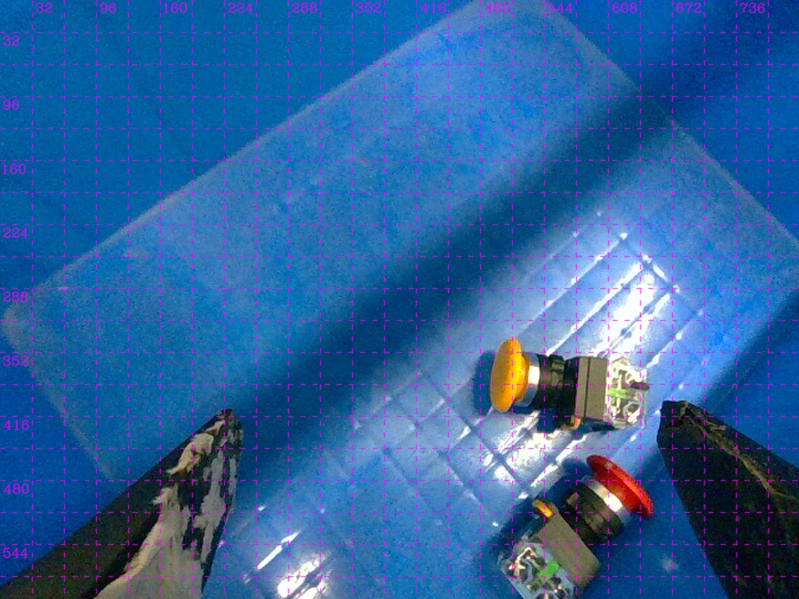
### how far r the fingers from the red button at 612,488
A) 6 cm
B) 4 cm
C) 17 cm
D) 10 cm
C

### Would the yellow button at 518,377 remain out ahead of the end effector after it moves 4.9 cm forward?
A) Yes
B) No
A

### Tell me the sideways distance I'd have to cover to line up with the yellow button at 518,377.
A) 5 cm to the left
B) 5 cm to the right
B

